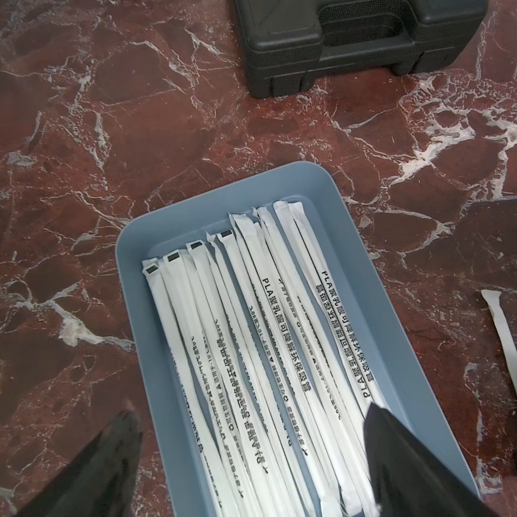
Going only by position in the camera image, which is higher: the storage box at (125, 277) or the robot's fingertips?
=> In the camera image, the storage box at (125, 277) appears higher than the robot's fingertips.
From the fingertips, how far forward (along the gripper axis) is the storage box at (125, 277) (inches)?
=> Around 5.3 inches to go.
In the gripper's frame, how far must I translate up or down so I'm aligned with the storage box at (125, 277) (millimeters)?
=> Move the gripper 28 millimeters down.
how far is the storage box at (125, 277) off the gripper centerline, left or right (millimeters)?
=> 99 millimeters to the left, approximately.
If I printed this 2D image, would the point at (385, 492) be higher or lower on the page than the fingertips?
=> The point at (385, 492) is lower in the 2D image.
